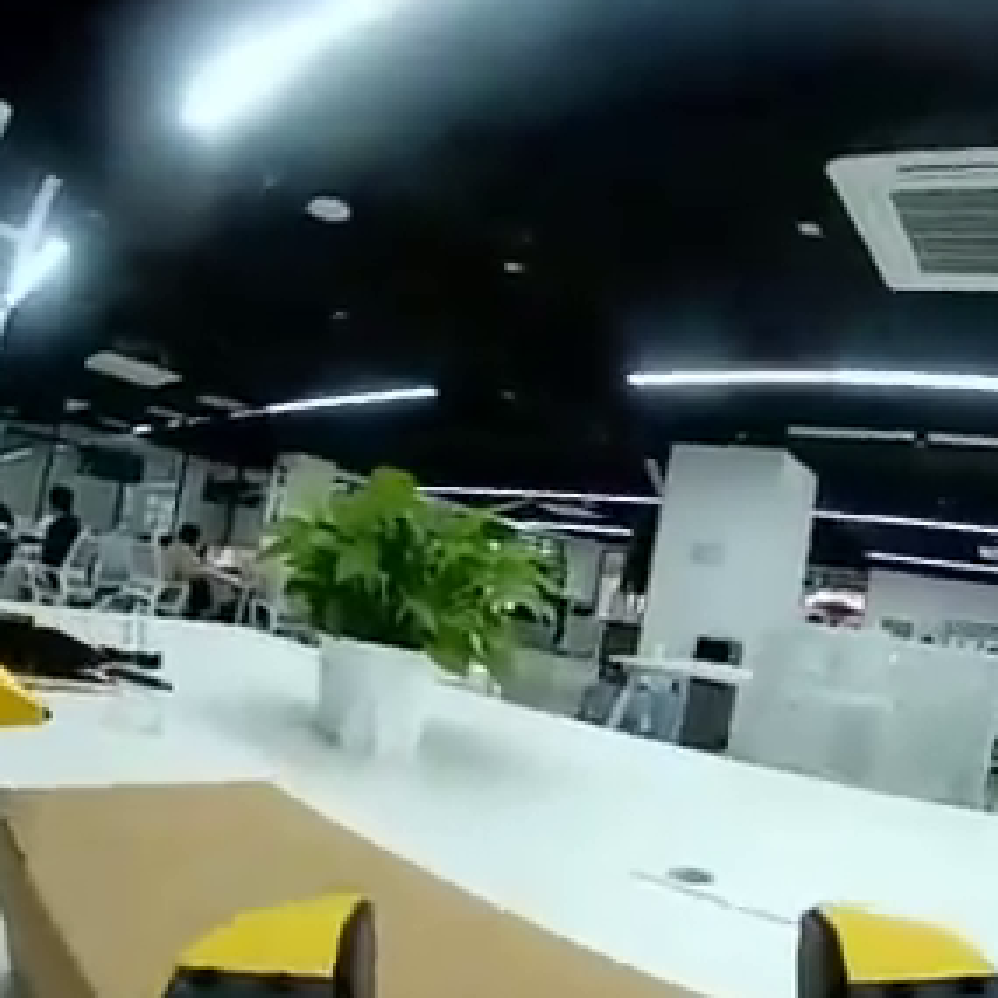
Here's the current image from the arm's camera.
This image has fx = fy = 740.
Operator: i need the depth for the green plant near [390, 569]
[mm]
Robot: 821 mm or so.
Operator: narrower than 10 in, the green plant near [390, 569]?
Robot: yes
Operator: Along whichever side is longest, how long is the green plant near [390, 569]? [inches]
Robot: That's around 11.9 in.
